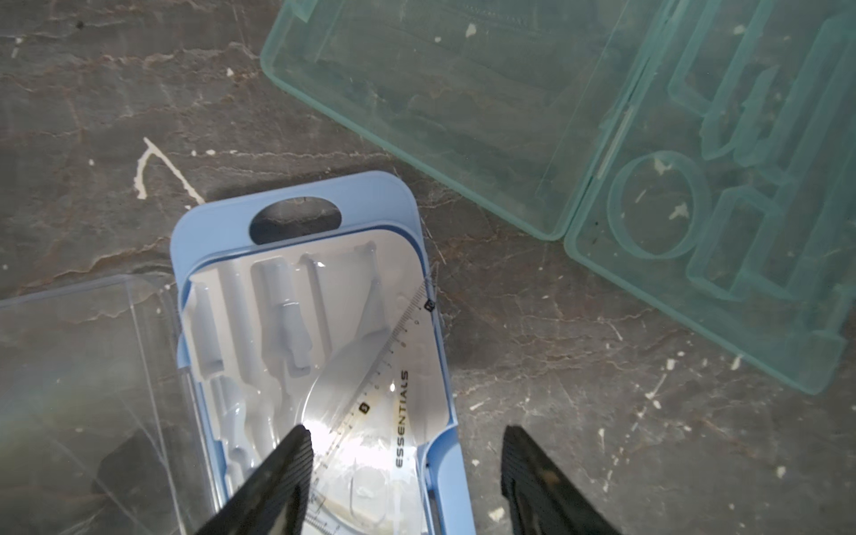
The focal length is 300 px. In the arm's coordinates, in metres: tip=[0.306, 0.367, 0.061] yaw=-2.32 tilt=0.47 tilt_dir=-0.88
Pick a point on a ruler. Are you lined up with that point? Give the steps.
Ruler: at (367, 450)
Spot straight below the gripper: (409, 401)
Offset right in the picture ≈ -0.017 m
Offset up in the picture ≈ -0.018 m
Picture right, in the arm's axes = (cos(yaw), sin(yaw)) = (cos(-2.32), sin(-2.32)) = (-0.681, -0.732)
Picture up, in the arm's axes = (-sin(yaw), cos(yaw)) = (0.732, -0.681)
Move = offset right × picture right + offset up × picture up = -0.017 × (-0.681, -0.732) + (-0.018) × (0.732, -0.681) = (-0.002, 0.025) m
New position = tip + move = (0.306, 0.367) + (-0.002, 0.025) = (0.304, 0.392) m
Distance to move = √((-0.002)² + 0.025²) = 0.025 m
Lined up (within 0.02 m)? 0.025 ≥ 0.02, so no
